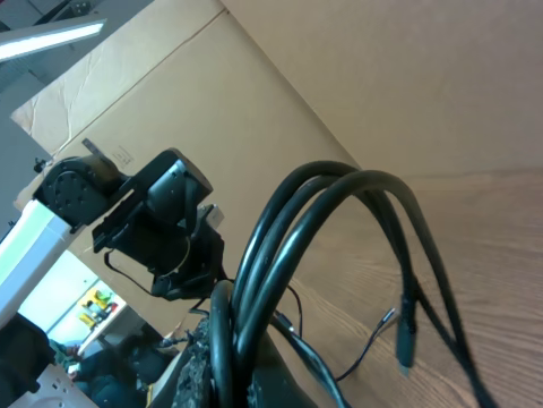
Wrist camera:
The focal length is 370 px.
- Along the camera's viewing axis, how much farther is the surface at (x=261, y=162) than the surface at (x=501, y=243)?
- The surface at (x=261, y=162) is farther by 53.6 cm.
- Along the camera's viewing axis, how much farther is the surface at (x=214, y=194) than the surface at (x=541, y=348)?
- The surface at (x=214, y=194) is farther by 65.4 cm.
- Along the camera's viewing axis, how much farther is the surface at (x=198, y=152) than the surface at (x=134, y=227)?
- The surface at (x=198, y=152) is farther by 69.3 cm.
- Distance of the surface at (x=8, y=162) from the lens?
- It's roughly 332.7 cm from the lens.
